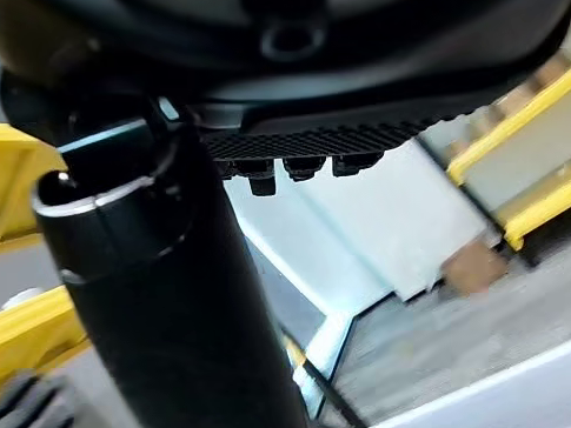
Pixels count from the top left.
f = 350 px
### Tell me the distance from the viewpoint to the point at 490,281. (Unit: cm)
149.5

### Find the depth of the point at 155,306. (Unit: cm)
5.8

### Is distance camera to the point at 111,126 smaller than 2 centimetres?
No

